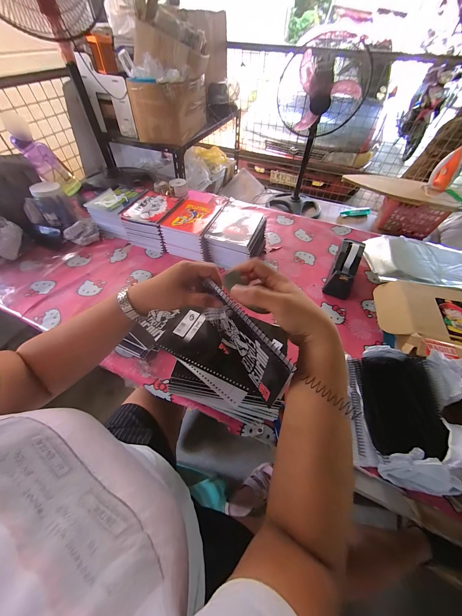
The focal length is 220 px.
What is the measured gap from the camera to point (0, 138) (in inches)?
32.70

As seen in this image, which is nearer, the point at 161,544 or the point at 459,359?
the point at 161,544

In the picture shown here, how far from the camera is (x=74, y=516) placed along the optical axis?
7.27 inches

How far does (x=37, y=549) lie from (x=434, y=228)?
6.640 feet

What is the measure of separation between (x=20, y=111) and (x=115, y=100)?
368 mm

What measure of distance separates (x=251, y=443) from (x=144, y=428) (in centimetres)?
64.7

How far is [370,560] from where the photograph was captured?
1.701ft

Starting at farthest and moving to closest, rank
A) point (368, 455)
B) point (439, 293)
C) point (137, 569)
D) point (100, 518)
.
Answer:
point (439, 293)
point (368, 455)
point (100, 518)
point (137, 569)

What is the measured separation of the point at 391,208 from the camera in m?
1.369

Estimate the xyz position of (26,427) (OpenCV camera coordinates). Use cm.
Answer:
(-20.9, 12.3, 22.5)

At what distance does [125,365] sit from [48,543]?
0.432 m

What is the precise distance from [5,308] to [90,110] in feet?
3.297

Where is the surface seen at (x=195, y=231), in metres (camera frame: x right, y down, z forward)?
(-0.116, -0.252, 0.723)

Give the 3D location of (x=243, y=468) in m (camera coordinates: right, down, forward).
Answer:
(0.054, 0.709, 0.972)

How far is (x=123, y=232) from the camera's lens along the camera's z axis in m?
0.843

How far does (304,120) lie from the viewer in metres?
1.210

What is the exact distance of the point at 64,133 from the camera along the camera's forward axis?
1.037 meters

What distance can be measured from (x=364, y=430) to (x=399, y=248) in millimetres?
649

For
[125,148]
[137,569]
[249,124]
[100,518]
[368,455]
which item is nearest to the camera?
[137,569]

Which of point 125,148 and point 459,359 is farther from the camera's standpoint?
point 125,148

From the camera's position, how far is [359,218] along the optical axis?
1564 millimetres

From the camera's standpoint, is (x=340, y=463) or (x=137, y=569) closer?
(x=137, y=569)

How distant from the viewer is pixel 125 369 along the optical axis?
22.14 inches
